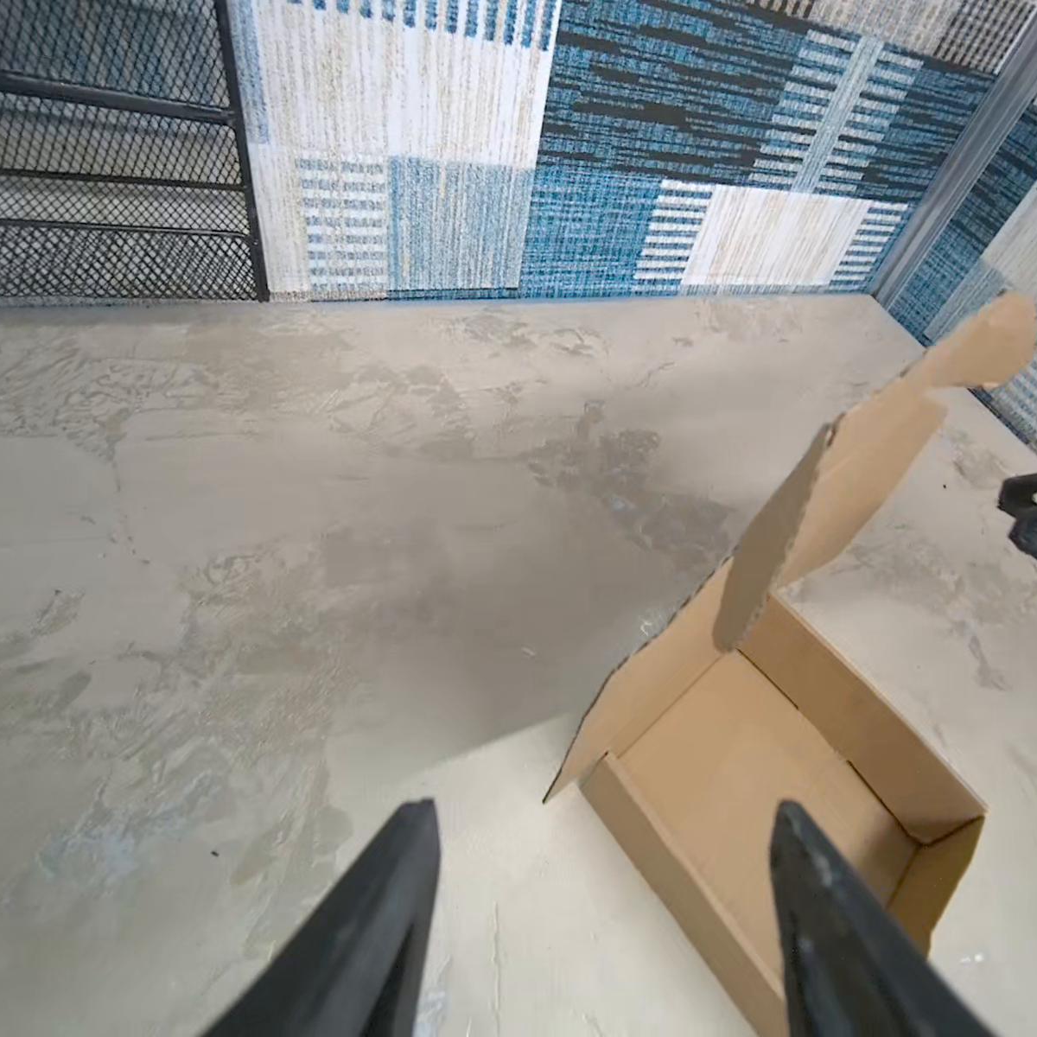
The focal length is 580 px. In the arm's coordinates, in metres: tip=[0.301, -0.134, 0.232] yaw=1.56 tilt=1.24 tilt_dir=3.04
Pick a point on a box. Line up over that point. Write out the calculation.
Box: at (772, 772)
Going straight down, the gripper lands at: (476, 991)
Offset right in the picture ≈ 0.159 m
Offset up in the picture ≈ 0.098 m
Picture right, in the arm's axes = (cos(yaw), sin(yaw)) = (cos(1.56), sin(1.56)) = (0.011, 1.000)
Picture up, in the arm's axes = (-sin(yaw), cos(yaw)) = (-1.000, 0.011)
Move = offset right × picture right + offset up × picture up = 0.159 × (0.011, 1.000) + 0.098 × (-1.000, 0.011) = (-0.096, 0.160) m
New position = tip + move = (0.301, -0.134) + (-0.096, 0.160) = (0.205, 0.026) m
Length of the move = √((-0.096)² + 0.160²) = 0.187 m
Lined up before moving (within 0.02 m)? 0.187 ≥ 0.02, so no
